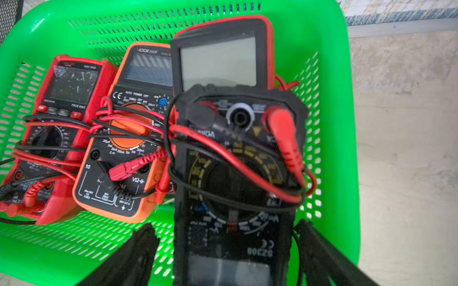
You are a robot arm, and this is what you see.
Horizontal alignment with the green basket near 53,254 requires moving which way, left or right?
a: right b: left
b
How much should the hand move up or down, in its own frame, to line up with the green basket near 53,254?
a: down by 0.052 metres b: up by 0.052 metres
a
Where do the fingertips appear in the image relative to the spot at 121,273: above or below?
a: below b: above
b
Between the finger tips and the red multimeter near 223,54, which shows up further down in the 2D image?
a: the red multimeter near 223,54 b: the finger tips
b
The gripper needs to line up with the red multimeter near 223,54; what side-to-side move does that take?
Left by 0.003 metres
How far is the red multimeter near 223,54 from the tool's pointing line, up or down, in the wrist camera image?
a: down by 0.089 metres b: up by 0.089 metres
b
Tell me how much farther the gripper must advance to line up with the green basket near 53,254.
0.018 metres
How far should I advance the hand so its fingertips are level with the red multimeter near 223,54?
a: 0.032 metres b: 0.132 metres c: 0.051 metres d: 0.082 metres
d
